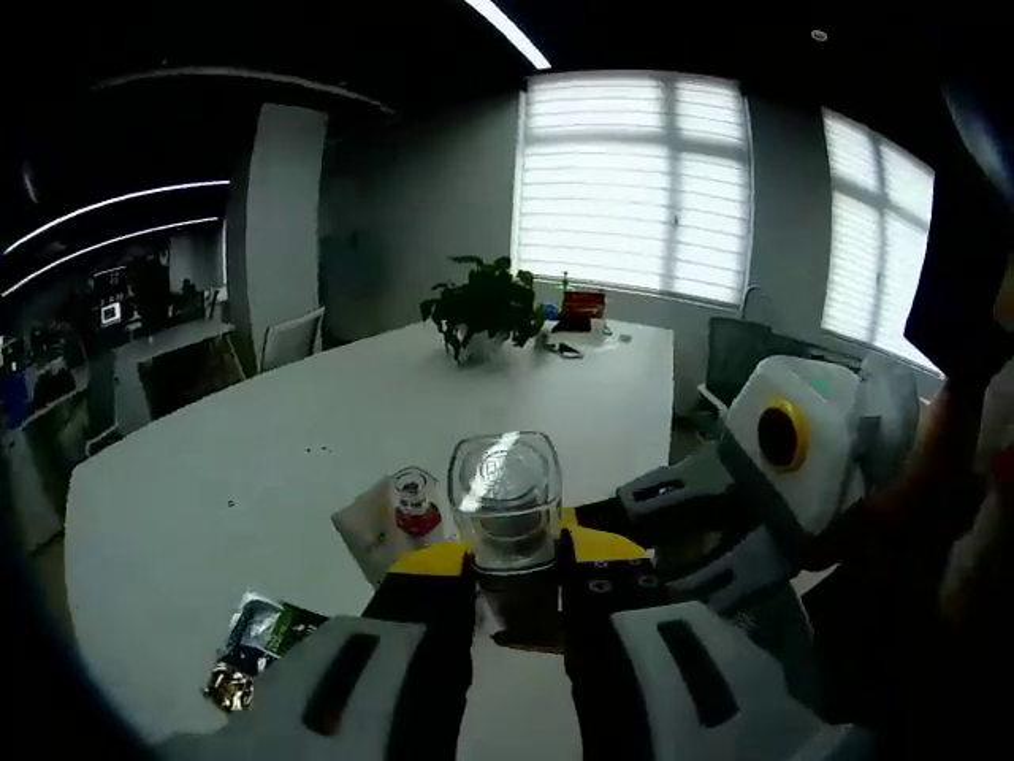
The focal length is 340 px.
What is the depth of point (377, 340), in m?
1.30
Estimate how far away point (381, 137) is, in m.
2.54
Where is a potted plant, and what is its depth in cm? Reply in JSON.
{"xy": [487, 309], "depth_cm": 95.5}
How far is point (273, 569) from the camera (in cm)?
29.8
